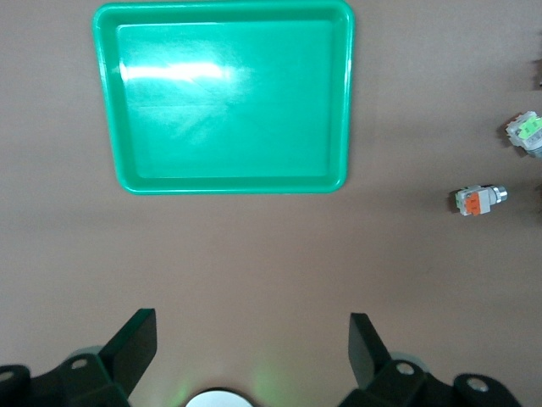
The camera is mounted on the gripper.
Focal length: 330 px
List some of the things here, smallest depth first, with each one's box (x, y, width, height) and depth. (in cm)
green plastic tray: [93, 0, 261, 194]; 46.5 cm
small electrical switch component: [456, 185, 52, 31]; 48.0 cm

